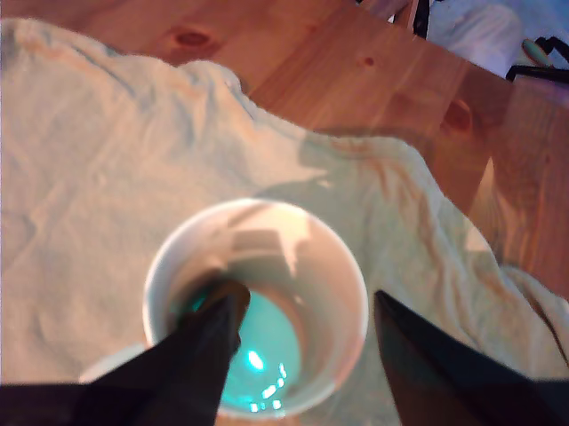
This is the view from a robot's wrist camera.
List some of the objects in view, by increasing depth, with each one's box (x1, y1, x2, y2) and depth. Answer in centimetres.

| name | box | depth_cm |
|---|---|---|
| white mug | [80, 199, 369, 420] | 18.5 |
| beige cloth | [2, 20, 569, 426] | 25.1 |
| brown object | [3, 0, 569, 297] | 32.9 |

